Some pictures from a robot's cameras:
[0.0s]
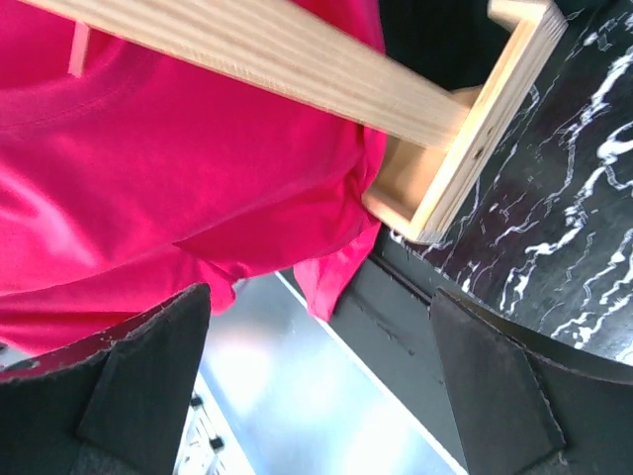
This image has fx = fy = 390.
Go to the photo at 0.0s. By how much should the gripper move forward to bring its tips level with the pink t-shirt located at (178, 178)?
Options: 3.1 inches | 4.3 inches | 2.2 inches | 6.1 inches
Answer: 4.3 inches
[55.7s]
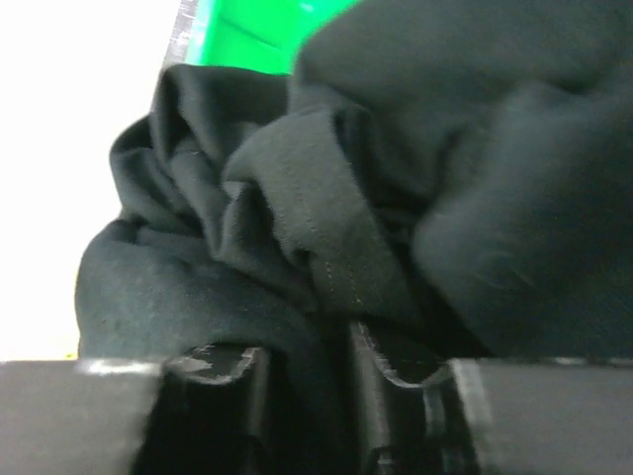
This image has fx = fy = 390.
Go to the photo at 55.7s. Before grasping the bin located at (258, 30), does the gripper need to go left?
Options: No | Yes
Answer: Yes
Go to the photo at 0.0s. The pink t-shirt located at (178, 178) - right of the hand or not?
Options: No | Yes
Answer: No
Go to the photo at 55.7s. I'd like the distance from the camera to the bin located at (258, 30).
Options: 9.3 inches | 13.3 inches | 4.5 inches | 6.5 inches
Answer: 9.3 inches
